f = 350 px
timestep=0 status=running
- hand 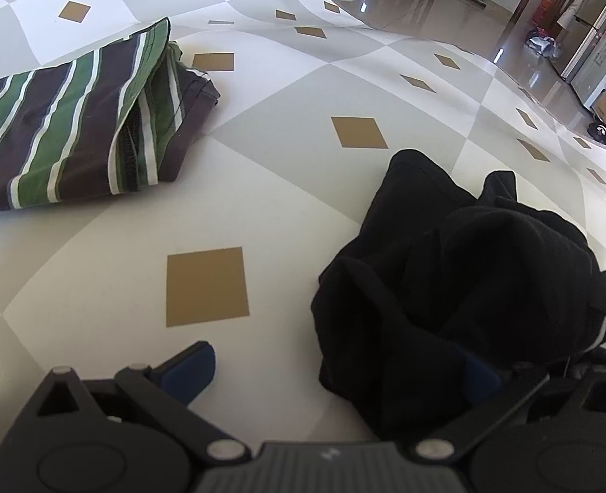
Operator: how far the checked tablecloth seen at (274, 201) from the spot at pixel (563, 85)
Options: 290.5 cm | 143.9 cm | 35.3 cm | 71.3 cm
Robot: 290.5 cm
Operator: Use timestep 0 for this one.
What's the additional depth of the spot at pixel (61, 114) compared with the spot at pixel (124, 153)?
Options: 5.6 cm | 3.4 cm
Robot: 3.4 cm
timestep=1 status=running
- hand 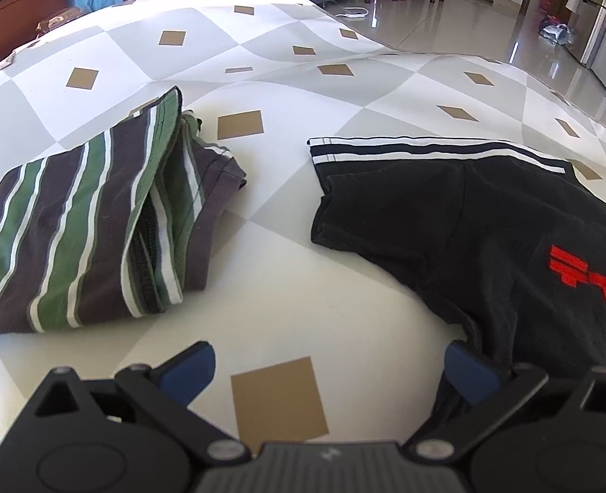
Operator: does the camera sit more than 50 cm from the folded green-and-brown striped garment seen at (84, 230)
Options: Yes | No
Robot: No
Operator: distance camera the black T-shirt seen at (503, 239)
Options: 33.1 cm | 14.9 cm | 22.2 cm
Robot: 22.2 cm
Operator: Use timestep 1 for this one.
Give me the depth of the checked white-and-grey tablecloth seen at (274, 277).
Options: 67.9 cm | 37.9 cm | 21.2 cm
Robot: 21.2 cm
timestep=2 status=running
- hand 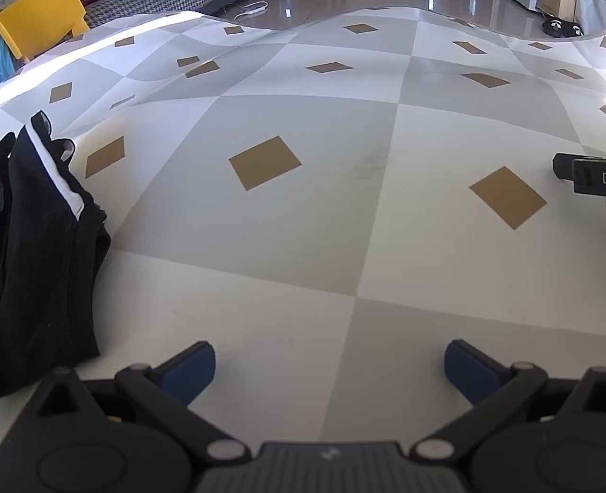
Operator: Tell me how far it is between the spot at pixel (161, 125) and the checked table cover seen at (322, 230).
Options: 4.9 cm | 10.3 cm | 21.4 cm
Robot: 21.4 cm
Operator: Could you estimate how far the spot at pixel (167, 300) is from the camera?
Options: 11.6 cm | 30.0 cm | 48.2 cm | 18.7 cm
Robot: 18.7 cm
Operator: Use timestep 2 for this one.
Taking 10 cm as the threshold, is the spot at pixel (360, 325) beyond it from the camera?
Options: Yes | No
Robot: Yes
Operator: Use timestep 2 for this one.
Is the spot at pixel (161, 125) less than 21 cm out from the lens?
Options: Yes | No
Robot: No
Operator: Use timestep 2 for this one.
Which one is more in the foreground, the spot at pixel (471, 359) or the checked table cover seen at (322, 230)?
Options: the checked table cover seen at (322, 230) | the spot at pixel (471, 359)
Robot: the spot at pixel (471, 359)
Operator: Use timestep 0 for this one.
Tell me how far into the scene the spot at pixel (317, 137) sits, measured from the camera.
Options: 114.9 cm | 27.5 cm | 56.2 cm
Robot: 27.5 cm
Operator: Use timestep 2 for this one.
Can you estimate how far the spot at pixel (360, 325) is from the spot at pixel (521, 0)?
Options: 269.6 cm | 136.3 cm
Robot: 269.6 cm
